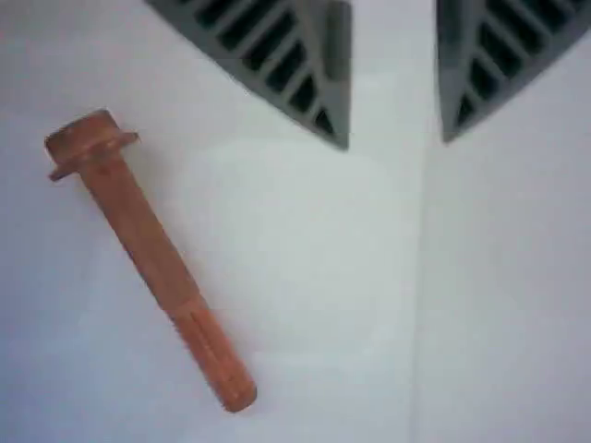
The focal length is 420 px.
How far away from the viewer does the point at [574, 70] sit in centimeters? Use a full sentence.

Looking through the camera, the point at [574, 70] is about 22.3 cm away.

